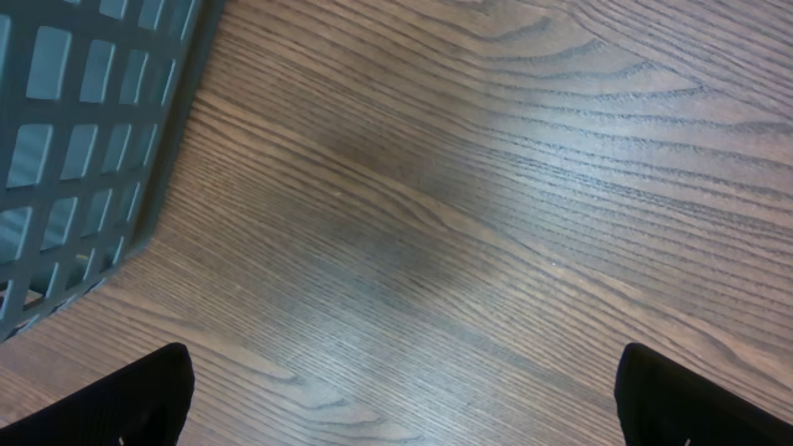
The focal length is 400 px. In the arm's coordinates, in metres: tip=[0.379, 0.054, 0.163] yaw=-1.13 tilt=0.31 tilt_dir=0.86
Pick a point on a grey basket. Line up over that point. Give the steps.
Grey basket: pixel (103, 57)
Where the gripper would land: (430, 230)
Gap right in the image: about -0.132 m
Gap up in the image: about 0.088 m
Image right, in the arm's axes = (cos(yaw), sin(yaw)) = (cos(-1.13), sin(-1.13)) = (0.427, -0.904)
Image up, in the arm's axes = (-sin(yaw), cos(yaw)) = (0.904, 0.427)
Move = gap right * image right + gap up * image up = -0.132 * (0.427, -0.904) + 0.088 * (0.904, 0.427) = (0.023, 0.157) m
New position = tip + move = (0.379, 0.054) + (0.023, 0.157) = (0.402, 0.211) m
Distance to move = sqrt(0.023^2 + 0.157^2) = 0.159 m
Lined up before the move (within 0.02 m)? 0.159 >= 0.02, so no
